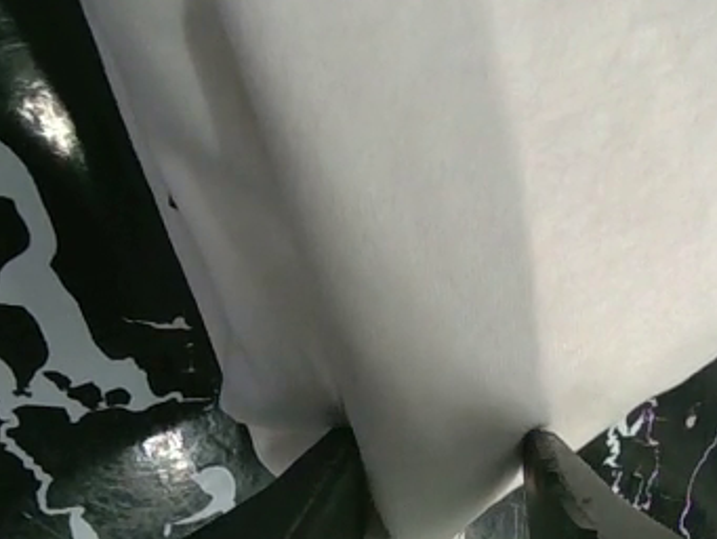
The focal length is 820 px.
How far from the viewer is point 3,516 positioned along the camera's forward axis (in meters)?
0.14

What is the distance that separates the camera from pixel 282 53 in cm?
12.4

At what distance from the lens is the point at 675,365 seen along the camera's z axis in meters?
0.18

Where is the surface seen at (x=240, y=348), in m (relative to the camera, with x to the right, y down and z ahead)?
(-0.020, 0.014, 0.145)

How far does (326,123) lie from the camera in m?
0.13

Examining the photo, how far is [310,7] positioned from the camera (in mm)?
125

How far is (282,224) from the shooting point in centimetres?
13.3

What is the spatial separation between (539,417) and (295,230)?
0.06 meters

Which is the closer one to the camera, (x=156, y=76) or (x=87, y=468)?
(x=156, y=76)

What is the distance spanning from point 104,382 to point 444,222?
64 mm

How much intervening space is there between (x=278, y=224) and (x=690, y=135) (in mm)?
87

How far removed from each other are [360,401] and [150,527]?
4.9cm

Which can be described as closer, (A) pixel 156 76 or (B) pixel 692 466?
(A) pixel 156 76

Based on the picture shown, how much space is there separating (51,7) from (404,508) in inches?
3.90

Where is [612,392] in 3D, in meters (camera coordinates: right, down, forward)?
(0.054, 0.026, 0.169)

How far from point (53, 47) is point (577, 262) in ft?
0.32

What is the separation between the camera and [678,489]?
254mm

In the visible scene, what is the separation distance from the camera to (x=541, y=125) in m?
0.15

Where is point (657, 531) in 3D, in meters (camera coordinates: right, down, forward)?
(0.036, 0.031, 0.092)

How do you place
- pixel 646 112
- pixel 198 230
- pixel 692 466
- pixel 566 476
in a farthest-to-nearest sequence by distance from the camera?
pixel 692 466 > pixel 646 112 > pixel 198 230 > pixel 566 476

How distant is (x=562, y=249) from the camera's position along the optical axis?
155 millimetres

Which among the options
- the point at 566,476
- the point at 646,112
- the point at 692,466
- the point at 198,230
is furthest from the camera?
the point at 692,466

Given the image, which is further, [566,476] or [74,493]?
[74,493]
